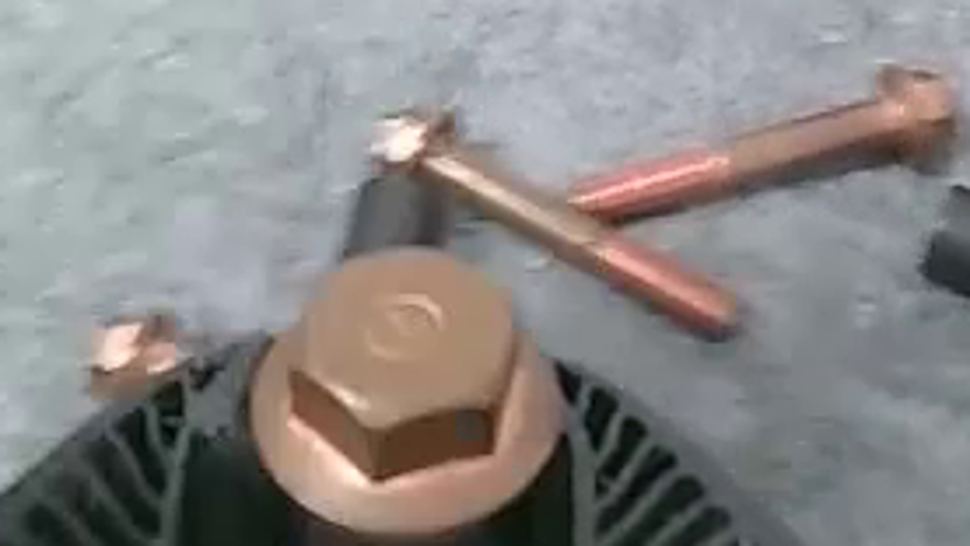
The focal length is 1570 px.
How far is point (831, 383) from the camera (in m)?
0.280
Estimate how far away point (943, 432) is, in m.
0.273
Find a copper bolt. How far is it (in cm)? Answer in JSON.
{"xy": [901, 124], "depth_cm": 30.3}
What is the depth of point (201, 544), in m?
0.111
